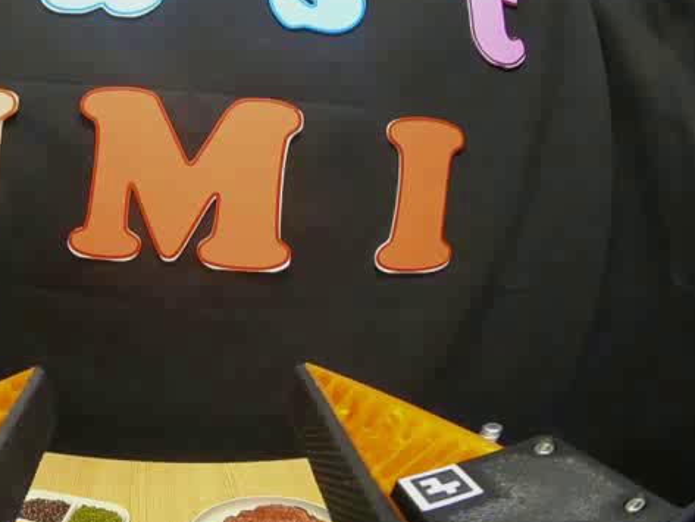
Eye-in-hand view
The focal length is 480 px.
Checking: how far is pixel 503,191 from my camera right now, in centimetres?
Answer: 93.2
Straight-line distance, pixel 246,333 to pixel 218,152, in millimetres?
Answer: 342
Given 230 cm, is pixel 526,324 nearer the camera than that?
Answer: yes
